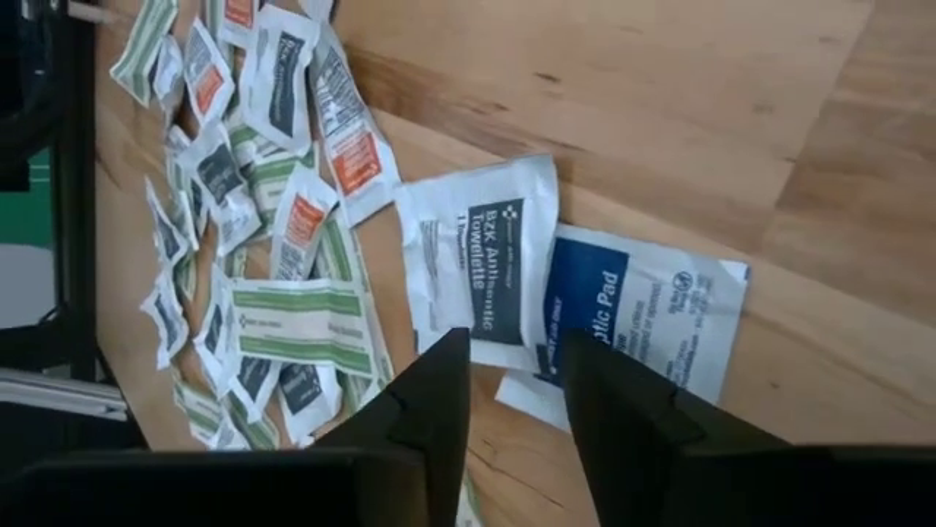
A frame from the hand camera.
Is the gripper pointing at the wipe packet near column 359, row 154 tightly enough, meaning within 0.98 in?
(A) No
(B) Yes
A
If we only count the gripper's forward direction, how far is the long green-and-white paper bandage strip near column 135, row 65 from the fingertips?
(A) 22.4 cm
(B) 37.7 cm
A
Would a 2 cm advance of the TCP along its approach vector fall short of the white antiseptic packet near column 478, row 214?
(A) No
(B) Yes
B
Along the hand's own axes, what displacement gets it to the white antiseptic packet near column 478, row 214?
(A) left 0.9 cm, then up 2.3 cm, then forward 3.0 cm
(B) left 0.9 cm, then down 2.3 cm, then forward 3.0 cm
A
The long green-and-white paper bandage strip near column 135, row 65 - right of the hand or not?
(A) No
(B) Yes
A
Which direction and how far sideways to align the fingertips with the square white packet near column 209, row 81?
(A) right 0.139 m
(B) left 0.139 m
B
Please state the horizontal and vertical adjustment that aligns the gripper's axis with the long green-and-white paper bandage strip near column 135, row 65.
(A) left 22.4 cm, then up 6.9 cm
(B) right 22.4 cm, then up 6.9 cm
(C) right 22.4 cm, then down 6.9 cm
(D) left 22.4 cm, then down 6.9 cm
A
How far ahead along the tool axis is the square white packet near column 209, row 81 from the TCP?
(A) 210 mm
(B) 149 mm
B
